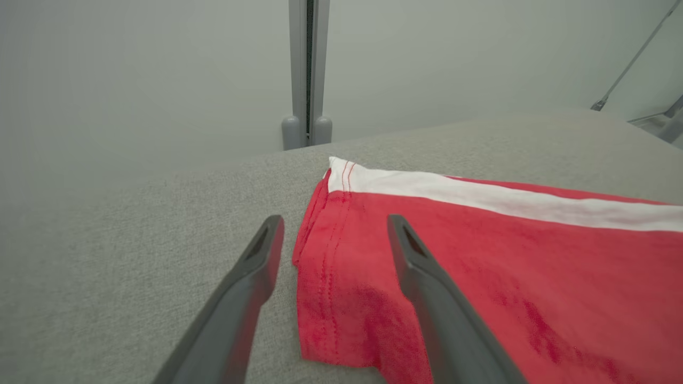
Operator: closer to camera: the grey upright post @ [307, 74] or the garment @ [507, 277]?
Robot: The closer one is the garment.
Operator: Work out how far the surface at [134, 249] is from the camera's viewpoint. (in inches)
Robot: I'd estimate 6.6 inches.
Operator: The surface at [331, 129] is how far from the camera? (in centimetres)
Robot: It's about 58.2 centimetres away.
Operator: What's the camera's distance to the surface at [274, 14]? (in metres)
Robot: The depth is 0.407 metres.
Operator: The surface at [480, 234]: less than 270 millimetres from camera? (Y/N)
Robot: Y
